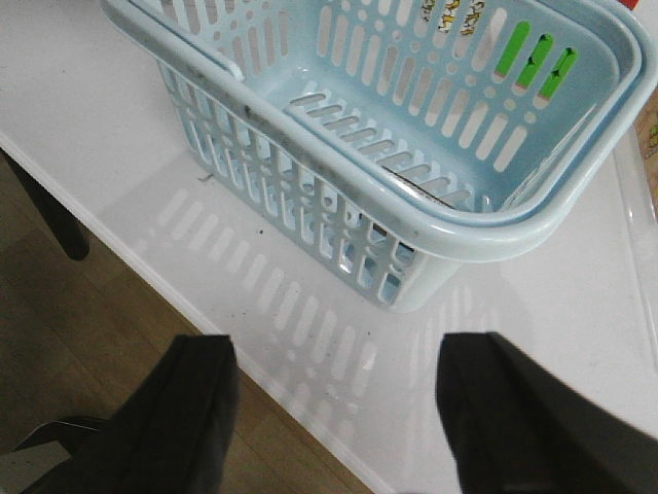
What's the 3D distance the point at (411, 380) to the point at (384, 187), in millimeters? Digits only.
199
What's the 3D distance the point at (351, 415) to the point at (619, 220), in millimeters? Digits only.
312
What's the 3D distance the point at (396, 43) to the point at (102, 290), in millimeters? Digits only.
1101
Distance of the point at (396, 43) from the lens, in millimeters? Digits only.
440
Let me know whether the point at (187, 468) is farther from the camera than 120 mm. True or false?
false
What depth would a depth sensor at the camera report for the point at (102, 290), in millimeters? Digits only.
1291
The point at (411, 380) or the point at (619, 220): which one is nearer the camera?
point at (411, 380)
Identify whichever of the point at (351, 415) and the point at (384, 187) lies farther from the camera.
point at (351, 415)
